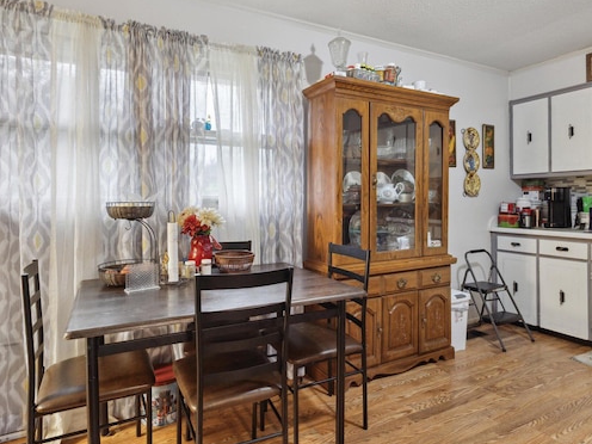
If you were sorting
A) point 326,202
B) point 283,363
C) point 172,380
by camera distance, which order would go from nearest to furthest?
1. point 283,363
2. point 172,380
3. point 326,202

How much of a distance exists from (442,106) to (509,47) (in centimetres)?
107

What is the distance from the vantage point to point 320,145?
2.64m

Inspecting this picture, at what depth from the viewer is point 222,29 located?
245cm

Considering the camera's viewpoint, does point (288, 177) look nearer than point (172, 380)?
No

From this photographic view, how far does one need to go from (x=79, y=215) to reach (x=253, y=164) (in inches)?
44.4

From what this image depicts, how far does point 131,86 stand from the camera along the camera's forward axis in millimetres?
2106

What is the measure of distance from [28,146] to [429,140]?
2754 millimetres

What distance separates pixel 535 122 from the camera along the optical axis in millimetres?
3897

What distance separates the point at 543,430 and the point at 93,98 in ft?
10.4

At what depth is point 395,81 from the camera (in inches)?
109

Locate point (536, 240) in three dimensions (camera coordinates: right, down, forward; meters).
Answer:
(2.26, 0.17, 3.66)

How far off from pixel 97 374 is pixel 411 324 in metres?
2.22

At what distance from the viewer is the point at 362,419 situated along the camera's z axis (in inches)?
87.8

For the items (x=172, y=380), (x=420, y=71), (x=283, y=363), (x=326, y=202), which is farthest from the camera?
(x=420, y=71)

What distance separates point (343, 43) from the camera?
263cm

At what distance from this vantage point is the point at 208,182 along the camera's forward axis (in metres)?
2.41

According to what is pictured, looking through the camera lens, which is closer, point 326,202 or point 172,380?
point 172,380

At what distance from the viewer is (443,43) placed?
328 centimetres

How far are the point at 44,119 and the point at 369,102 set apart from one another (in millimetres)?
2076

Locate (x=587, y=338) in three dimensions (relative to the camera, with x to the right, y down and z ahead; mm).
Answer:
(2487, 992, 3373)

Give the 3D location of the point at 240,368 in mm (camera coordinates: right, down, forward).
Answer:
(-265, 685, 1718)

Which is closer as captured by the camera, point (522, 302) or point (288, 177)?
point (288, 177)
